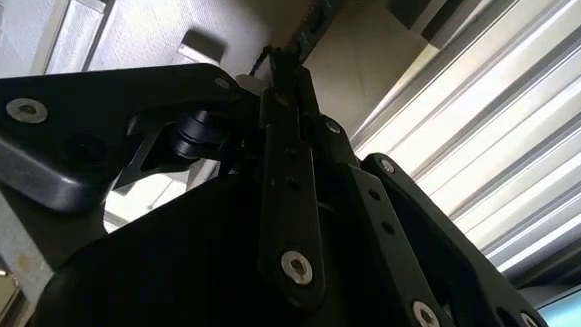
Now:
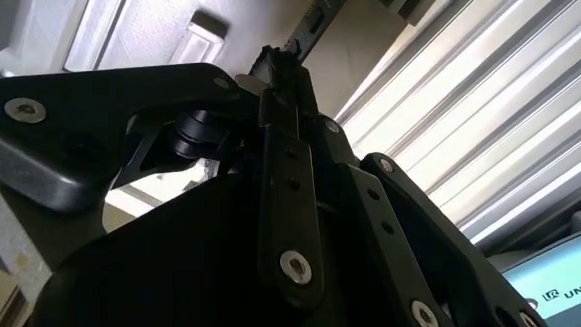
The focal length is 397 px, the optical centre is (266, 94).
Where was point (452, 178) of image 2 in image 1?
[472, 208]
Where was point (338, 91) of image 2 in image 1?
[351, 118]
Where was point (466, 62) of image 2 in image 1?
[492, 84]
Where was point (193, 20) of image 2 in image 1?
[184, 41]
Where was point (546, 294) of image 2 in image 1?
out of view
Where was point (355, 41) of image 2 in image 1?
[369, 62]
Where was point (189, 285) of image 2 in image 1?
on the gripper
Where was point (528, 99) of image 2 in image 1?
[560, 124]
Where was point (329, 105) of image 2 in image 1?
hidden
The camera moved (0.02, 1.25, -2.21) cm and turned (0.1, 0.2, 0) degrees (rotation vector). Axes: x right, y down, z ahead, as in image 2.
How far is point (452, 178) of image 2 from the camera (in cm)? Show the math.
Same point in image 1: (472, 208)
Lens distortion: small
With the camera's turn undone = (472, 208) rotated by (-0.1, -0.2, 0) degrees = (470, 209)
Disparity in y = 209 - 178 = 31 px
Pixels from centre = 209 - 94 = 115 px
Depth = (focal length * move down - pixels from centre * move ahead) / disparity = (397 * 1.25 - 115 * (-2.21)) / 31 = (496.25 - (-254.15)) / 31 = 750.4 / 31 = 24.2 cm
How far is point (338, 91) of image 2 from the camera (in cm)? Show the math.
Same point in image 1: (351, 118)
Lens distortion: small
With the camera's turn undone = (351, 118) rotated by (-0.1, -0.2, 0) degrees = (350, 119)
Disparity in y = 119 - 91 = 28 px
Pixels from centre = 119 - 94 = 25 px
Depth = (focal length * move down - pixels from centre * move ahead) / disparity = (397 * 1.25 - 25 * (-2.21)) / 28 = (496.25 - (-55.25)) / 28 = 551.5 / 28 = 19.7 cm
